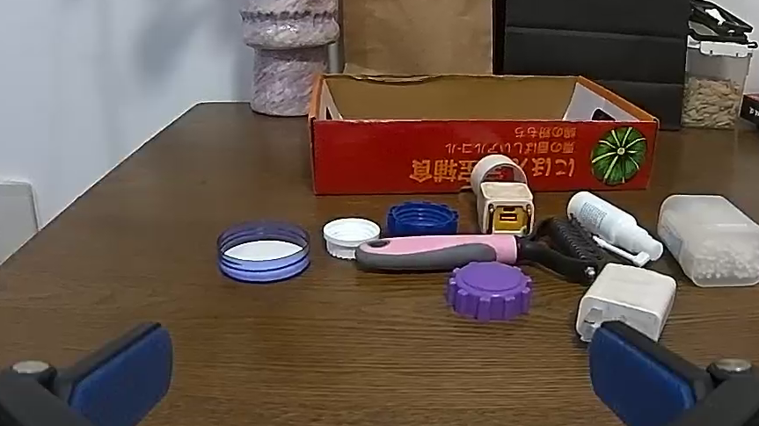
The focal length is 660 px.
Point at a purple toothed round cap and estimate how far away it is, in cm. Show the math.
Location: (485, 291)
Endpoints: (446, 291), (530, 291)
Apparent size = 530 − 446 = 84 px
Actual size ≈ 5.3 cm
Distance from the camera = focal length × actual size / apparent size = 660 × 5.3 / 84 = 41.6 cm
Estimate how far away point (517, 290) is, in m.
0.40
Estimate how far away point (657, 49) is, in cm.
81.8
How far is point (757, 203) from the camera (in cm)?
58.1
